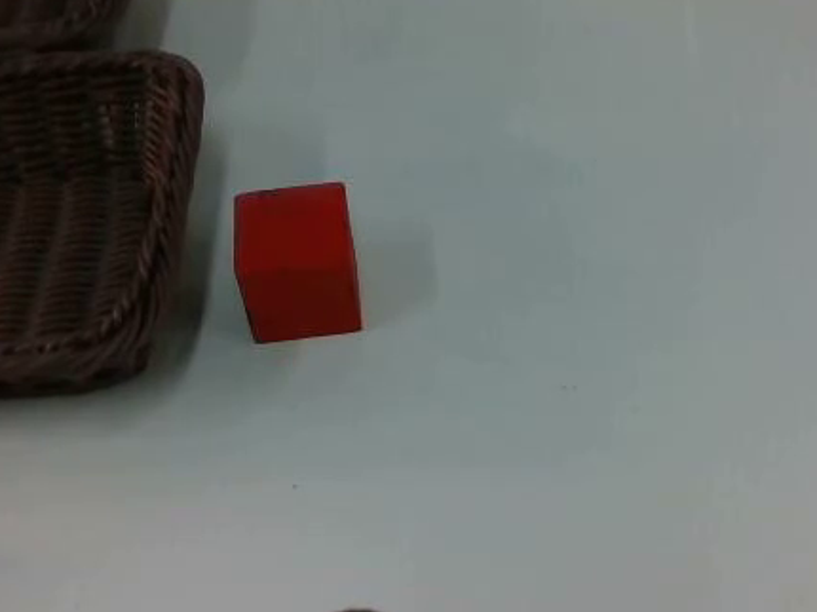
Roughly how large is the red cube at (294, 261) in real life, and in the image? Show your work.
True size ~ 6.5 cm
Edge pixels: (286, 189), (304, 337)
Size in pixels = sqrt((304 - 286)**2 + (337 - 189)**2) = 149 px
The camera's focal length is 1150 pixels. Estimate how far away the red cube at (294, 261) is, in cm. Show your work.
Distance = focal length * true size / size in pixels = 1150 * 6.5 / 149 = 50.2 cm
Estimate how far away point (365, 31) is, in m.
0.666
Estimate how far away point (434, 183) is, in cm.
58.1
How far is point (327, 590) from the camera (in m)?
0.438
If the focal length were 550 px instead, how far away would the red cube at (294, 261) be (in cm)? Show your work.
Distance = focal length * true size / size in pixels = 550 * 6.5 / 149 = 24.0 cm
